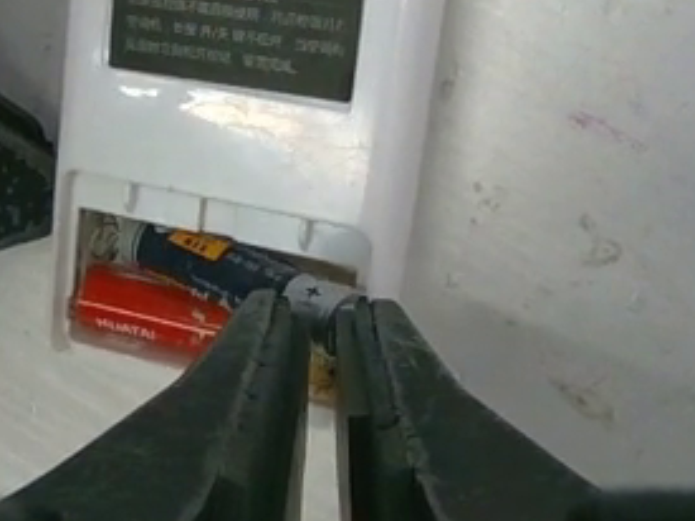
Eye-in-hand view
From the camera's point of view, is the point at <309, 104> more than 30 cm away?
nope
What's the camera's distance to the point at <410, 340>? A rough figure will do.
12 cm
Is the point at <319, 61> at less than 7.7 cm from the camera?
nope
What's the range from the camera to the point at <352, 175>? A rough figure will do.
15 cm
